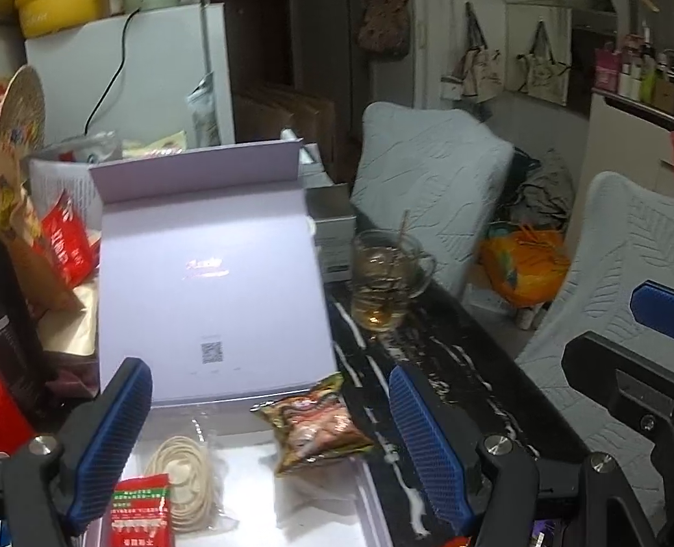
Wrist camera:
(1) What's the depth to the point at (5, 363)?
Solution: 283 mm
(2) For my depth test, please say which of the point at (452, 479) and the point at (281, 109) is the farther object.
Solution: the point at (281, 109)
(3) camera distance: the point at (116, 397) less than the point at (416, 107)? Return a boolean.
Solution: true
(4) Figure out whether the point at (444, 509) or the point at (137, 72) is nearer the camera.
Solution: the point at (444, 509)
